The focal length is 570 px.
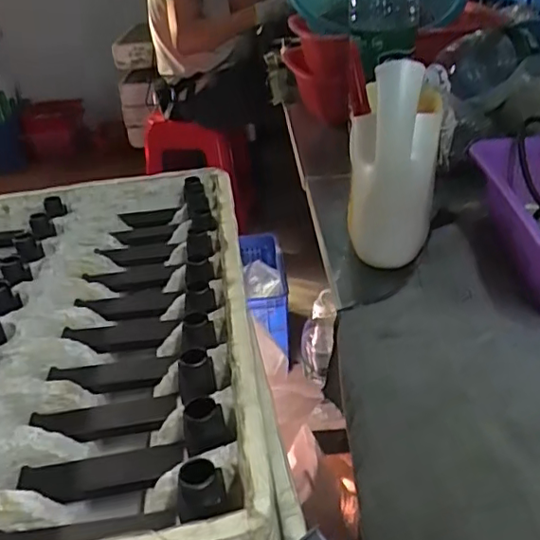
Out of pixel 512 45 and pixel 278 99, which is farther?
pixel 278 99

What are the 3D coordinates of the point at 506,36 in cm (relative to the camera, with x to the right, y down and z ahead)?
(36.5, -36.1, 88.8)

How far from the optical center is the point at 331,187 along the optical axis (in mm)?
748

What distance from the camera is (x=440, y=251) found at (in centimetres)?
60.5

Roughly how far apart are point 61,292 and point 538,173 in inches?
19.93

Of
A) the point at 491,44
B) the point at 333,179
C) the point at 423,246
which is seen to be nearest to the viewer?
the point at 423,246

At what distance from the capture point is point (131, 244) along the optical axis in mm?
602

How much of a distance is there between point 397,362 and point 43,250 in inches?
14.27

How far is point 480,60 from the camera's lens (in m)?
0.864

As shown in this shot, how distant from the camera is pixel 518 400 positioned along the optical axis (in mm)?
435

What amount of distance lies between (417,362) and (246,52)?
1.479 meters

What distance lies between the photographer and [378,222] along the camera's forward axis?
0.552 m

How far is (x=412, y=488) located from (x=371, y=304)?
0.204 meters

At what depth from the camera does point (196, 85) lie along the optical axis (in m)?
1.685

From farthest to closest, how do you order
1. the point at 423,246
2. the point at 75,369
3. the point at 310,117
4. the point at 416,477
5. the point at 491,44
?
the point at 310,117 → the point at 491,44 → the point at 423,246 → the point at 75,369 → the point at 416,477

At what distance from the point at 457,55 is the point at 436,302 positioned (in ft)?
1.495

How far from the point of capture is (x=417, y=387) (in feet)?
1.456

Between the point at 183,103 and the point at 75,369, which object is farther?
the point at 183,103

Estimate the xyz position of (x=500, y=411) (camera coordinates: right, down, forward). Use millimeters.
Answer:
(171, 105, 425)

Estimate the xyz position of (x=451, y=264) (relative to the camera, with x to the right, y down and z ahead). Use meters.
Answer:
(0.184, -0.005, 0.584)

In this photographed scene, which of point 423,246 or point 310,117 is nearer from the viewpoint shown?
point 423,246

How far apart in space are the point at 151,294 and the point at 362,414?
0.219 meters

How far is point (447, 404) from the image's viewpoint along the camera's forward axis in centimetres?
43.1
